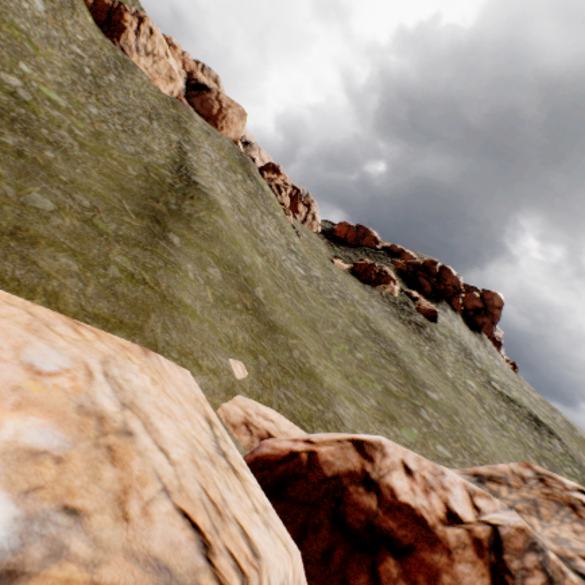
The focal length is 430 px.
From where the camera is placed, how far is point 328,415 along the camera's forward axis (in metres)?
19.1

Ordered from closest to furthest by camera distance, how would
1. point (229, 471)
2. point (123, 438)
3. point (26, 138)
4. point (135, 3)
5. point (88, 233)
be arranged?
1. point (123, 438)
2. point (229, 471)
3. point (88, 233)
4. point (26, 138)
5. point (135, 3)

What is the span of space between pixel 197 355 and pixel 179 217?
39.1 ft

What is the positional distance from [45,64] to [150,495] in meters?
36.1

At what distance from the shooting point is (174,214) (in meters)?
24.9

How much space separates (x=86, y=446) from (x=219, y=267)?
20.6 m

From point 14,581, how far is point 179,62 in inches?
3302

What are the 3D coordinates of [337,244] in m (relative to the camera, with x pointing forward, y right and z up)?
(64.43, 6.66, 7.32)

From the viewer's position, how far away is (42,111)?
79.5ft

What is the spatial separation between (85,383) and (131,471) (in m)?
1.14

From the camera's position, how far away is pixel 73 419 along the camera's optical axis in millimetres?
3410

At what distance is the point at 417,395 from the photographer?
29.6 m

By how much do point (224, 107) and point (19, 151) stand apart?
137 ft

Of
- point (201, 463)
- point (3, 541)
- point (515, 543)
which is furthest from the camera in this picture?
point (515, 543)

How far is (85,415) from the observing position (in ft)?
11.7

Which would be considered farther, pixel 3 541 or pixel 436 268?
pixel 436 268

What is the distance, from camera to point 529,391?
5985 cm

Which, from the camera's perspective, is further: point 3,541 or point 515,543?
point 515,543

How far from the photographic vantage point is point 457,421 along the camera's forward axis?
97.7 ft

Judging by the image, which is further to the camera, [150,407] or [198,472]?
[150,407]

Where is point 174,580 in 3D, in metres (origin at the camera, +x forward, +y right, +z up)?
(2.67, -0.71, -1.72)

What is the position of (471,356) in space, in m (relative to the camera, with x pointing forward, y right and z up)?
(50.67, 20.39, -7.18)

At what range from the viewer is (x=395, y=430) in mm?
23146
